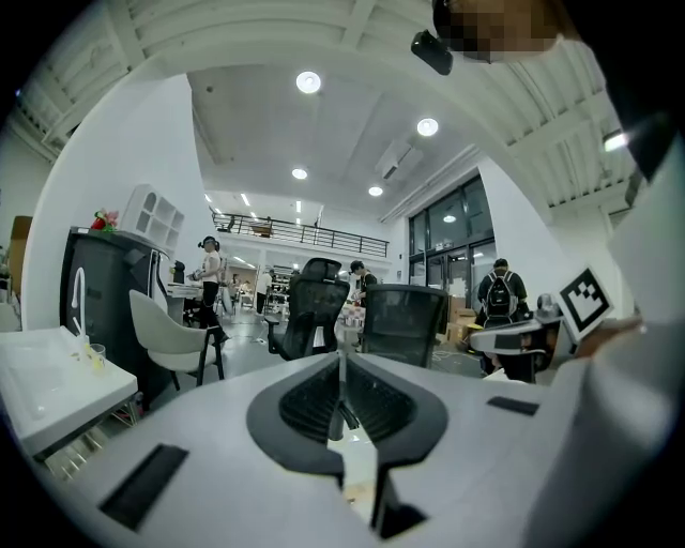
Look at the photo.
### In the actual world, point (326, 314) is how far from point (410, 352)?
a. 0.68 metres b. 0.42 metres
a

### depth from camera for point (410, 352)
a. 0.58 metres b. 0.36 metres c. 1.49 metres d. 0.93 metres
d

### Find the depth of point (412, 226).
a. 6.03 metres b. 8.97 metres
a

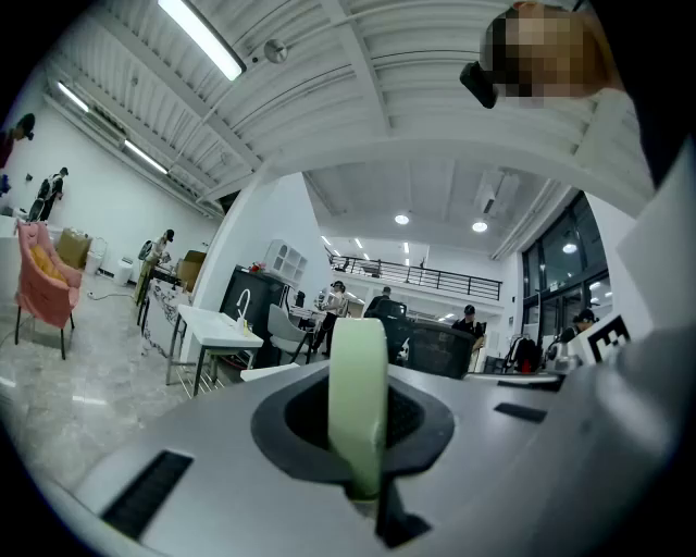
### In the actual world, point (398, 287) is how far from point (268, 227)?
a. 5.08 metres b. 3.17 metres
a

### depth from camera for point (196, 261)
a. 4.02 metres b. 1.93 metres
b

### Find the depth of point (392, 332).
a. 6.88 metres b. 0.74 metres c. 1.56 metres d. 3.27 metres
c

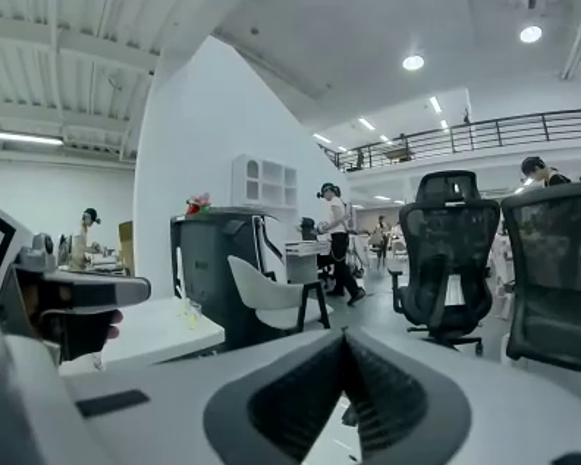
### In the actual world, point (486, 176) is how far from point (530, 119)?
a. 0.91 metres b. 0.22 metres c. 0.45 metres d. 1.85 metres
d

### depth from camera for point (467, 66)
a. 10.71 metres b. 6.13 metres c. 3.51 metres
c

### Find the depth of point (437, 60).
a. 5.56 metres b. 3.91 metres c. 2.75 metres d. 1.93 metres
b

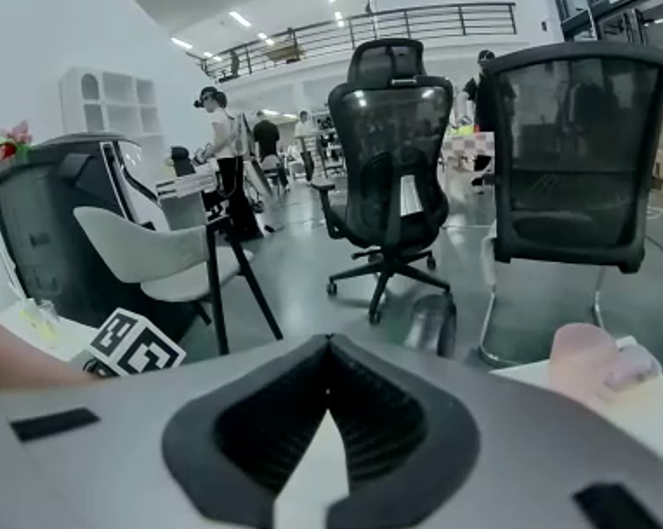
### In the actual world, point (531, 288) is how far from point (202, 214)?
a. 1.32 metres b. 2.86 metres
b

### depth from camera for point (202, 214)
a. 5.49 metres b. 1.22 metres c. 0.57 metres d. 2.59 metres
d

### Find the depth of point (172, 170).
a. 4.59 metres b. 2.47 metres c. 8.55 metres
b

